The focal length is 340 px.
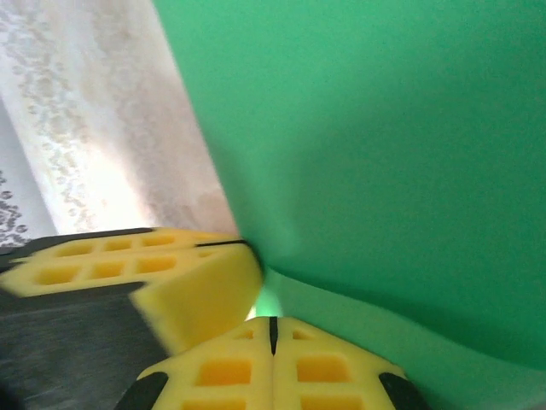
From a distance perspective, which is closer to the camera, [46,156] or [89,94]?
[89,94]

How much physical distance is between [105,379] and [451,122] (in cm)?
8.8

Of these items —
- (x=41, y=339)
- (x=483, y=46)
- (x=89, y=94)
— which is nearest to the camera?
(x=483, y=46)

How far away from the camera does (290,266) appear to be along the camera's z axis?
3.81 inches

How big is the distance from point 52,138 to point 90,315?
29.0 centimetres

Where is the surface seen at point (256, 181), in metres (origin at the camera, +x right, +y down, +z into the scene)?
(-0.005, -0.008, 0.095)

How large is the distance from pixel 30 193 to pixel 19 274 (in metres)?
0.56

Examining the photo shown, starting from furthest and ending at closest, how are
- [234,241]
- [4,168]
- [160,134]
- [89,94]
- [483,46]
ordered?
[4,168]
[89,94]
[160,134]
[234,241]
[483,46]

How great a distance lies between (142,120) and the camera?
0.451 feet

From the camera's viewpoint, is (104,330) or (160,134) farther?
(160,134)

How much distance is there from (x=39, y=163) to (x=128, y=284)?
43.4 centimetres

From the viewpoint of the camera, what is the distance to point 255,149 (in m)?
0.09

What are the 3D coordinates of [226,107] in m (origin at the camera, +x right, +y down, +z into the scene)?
(-0.013, -0.028, 0.093)

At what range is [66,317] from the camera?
0.07 m

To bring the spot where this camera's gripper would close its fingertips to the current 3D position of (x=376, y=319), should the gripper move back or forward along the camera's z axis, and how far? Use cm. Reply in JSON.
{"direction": "back", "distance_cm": 2.0}

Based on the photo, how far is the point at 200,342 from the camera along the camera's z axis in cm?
8.4

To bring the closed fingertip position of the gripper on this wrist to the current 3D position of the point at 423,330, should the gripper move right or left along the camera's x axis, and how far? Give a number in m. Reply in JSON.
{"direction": "right", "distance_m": 0.028}

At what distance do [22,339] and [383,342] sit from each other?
0.07 m

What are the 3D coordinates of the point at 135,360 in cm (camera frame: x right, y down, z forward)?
(-3.2, 3.5, 7.7)

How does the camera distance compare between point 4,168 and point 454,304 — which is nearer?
point 454,304

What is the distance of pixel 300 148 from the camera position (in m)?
0.08

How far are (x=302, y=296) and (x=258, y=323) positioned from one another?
0.02 meters

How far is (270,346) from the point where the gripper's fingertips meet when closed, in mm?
20

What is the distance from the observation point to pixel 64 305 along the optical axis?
7.0 cm

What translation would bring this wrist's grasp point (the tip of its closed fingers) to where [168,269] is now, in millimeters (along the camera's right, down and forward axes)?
(-30, -18, 1)

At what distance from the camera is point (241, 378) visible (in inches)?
2.83

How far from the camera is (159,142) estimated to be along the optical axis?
0.13m
